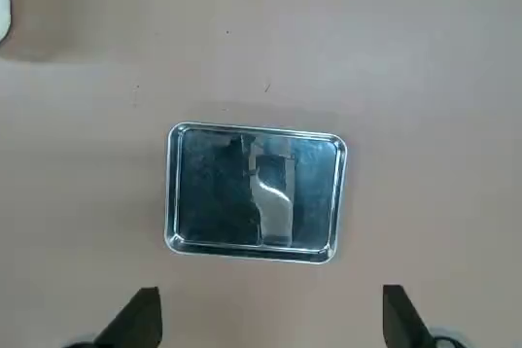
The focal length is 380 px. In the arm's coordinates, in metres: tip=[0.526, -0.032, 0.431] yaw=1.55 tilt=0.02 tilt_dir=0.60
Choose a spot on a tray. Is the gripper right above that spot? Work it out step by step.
Tray: pixel (256, 193)
Spot straight below the gripper: (288, 156)
Gap right in the image ≈ -0.050 m
Gap up in the image ≈ -0.057 m
Image right, in the arm's axes = (cos(yaw), sin(yaw)) = (cos(1.55), sin(1.55)) = (0.021, 1.000)
Image up, in the arm's axes = (-sin(yaw), cos(yaw)) = (-1.000, 0.021)
Move = gap right × image right + gap up × image up = -0.050 × (0.021, 1.000) + (-0.057) × (-1.000, 0.021) = (0.056, -0.051) m
New position = tip + move = (0.526, -0.032) + (0.056, -0.051) = (0.582, -0.083) m
Length of the move = √(0.056² + (-0.051)²) = 0.076 m
Lined up (within 0.02 m)? 0.076 ≥ 0.02, so no
